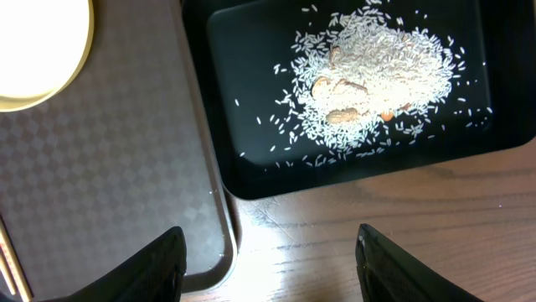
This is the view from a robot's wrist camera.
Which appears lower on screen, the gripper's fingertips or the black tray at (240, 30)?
the gripper's fingertips
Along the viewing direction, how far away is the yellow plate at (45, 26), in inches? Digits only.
10
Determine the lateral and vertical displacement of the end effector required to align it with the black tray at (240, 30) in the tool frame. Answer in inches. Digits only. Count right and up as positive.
-1, 3
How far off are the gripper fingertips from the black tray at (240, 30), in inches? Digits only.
9
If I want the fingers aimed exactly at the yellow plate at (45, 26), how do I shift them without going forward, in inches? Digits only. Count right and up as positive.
-9, 3
